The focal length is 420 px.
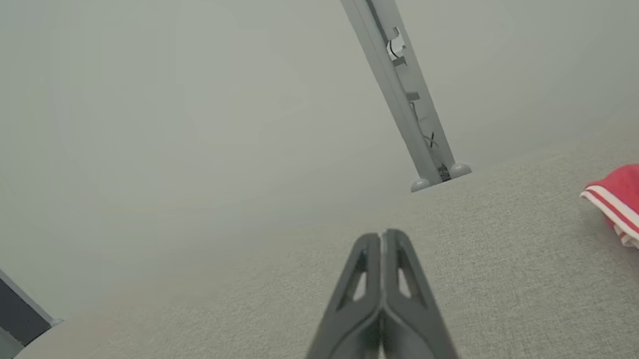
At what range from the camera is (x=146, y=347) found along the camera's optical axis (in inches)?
18.90

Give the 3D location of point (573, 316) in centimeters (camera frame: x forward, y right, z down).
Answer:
(23.3, 15.2, 8.2)

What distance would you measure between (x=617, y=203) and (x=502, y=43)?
1.555 ft

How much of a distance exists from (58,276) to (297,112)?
2.332 feet

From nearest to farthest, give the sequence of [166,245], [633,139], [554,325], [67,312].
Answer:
[554,325] < [633,139] < [166,245] < [67,312]

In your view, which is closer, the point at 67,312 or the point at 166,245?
the point at 166,245

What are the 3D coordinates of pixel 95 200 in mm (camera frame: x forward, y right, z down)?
(930, -454, 45)

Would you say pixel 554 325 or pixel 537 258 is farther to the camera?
pixel 537 258

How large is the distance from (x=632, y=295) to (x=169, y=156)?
2.605 ft

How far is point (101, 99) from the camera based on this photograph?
83.2cm

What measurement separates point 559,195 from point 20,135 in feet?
3.142

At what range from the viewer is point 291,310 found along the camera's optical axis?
38.5 centimetres

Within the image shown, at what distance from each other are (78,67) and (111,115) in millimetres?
93

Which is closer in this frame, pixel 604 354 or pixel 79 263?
pixel 604 354

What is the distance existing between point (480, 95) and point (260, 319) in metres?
0.516

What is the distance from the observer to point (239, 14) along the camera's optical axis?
2.373 feet

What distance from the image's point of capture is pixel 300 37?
0.719 meters

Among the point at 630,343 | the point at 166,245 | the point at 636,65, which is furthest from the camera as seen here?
the point at 166,245

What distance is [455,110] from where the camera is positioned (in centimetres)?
71.5

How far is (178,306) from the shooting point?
52.7 centimetres

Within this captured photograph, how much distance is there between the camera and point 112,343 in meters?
0.541

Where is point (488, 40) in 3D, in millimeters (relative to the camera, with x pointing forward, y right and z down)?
(655, 266, -220)

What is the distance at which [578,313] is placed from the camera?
9.16 inches
